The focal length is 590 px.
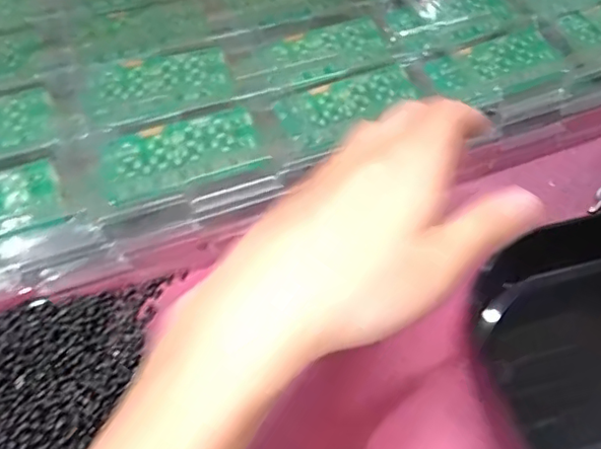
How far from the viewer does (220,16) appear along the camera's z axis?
0.463m

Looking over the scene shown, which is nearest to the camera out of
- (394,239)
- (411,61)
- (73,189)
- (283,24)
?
(394,239)

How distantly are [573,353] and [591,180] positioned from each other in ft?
0.464

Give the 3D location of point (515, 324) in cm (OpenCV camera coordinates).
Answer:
(12.4, 5.7, 32.7)

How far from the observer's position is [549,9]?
434mm

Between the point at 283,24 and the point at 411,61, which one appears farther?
the point at 283,24

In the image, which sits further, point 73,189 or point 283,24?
point 283,24

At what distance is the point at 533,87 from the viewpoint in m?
0.382

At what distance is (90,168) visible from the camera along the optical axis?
1.236 ft

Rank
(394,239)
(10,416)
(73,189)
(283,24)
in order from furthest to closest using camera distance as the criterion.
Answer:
(283,24), (73,189), (10,416), (394,239)

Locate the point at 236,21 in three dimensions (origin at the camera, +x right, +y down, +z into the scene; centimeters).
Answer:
(-4.6, -15.4, 45.6)

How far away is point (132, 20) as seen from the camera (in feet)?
1.522

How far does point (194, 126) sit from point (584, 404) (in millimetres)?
280

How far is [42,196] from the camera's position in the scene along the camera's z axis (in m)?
0.365

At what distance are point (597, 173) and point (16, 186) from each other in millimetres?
374

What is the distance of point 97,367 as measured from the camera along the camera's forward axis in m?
0.336

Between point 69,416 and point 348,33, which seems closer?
point 69,416

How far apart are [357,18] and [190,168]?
17.9 cm

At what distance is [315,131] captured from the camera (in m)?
0.385

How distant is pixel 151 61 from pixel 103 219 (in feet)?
0.423

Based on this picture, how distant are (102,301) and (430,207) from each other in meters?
0.222

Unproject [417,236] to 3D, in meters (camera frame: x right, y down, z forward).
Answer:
(0.043, 0.004, 0.211)

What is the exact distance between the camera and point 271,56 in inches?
17.39
